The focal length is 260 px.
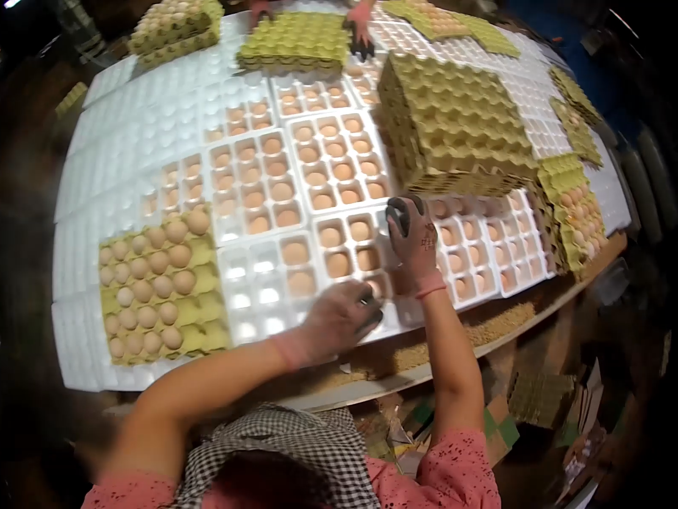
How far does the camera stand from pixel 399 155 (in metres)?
0.473

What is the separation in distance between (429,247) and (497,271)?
0.241 metres

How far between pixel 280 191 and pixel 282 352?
33.0cm

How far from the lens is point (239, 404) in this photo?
511 millimetres

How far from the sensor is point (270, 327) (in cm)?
48.5

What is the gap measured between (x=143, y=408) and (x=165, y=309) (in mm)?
240

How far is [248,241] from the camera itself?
46.1 cm

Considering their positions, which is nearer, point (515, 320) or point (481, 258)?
point (481, 258)

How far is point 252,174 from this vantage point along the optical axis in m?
0.543

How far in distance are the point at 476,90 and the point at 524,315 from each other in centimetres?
61.5

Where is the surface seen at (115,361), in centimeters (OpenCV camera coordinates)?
(-44.5, 22.7, 35.1)

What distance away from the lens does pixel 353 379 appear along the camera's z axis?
61.2 cm

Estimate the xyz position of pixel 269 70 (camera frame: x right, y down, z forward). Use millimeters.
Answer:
(-176, -521, 581)

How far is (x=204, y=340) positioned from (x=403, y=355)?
19.70 inches

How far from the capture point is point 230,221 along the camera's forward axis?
1.665 feet

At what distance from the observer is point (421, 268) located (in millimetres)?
383

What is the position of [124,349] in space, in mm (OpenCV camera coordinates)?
(-410, 192, 354)

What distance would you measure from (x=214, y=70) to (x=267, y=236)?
575 millimetres

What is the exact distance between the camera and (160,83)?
54.9cm
